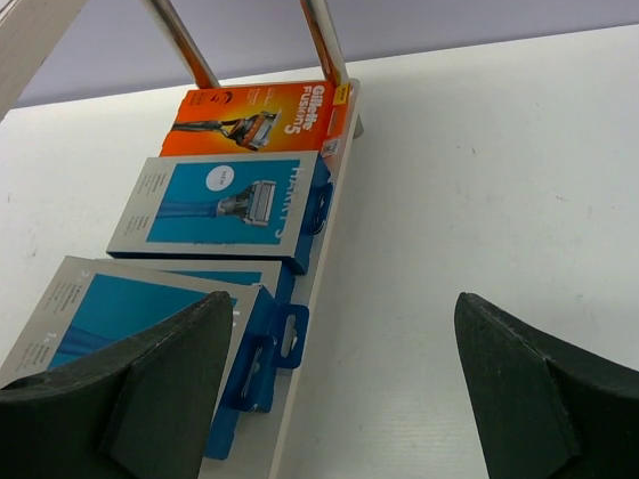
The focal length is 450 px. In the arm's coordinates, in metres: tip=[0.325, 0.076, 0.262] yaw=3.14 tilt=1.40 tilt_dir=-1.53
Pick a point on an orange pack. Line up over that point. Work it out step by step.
Orange pack: pixel (271, 116)
Where the gripper would land: (422, 416)
Offset right in the image ≈ -0.121 m
Offset up in the image ≈ 0.283 m
Image right, in the arm's axes = (cos(yaw), sin(yaw)) = (cos(3.14), sin(3.14)) = (-1.000, 0.002)
Image up, in the arm's axes = (-sin(yaw), cos(yaw)) = (-0.002, -1.000)
Move = offset right × image right + offset up × image up = -0.121 × (-1.000, 0.002) + 0.283 × (-0.002, -1.000) = (0.120, -0.283) m
New position = tip + move = (0.325, 0.076) + (0.120, -0.283) = (0.445, -0.207) m
Distance to move = √(0.120² + (-0.283)²) = 0.307 m
Lined up before moving (within 0.02 m)? 0.307 ≥ 0.02, so no
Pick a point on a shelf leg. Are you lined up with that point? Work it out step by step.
Shelf leg: pixel (194, 59)
Where the gripper would land: (422, 416)
Offset right in the image ≈ -0.203 m
Offset up in the image ≈ 0.355 m
Image right, in the arm's axes = (cos(yaw), sin(yaw)) = (cos(3.14), sin(3.14)) = (-1.000, 0.002)
Image up, in the arm's axes = (-sin(yaw), cos(yaw)) = (-0.002, -1.000)
Move = offset right × image right + offset up × image up = -0.203 × (-1.000, 0.002) + 0.355 × (-0.002, -1.000) = (0.202, -0.355) m
New position = tip + move = (0.325, 0.076) + (0.202, -0.355) = (0.527, -0.279) m
Distance to move = √(0.202² + (-0.355)²) = 0.408 m
Lined up (within 0.02 m)? 0.408 ≥ 0.02, so no
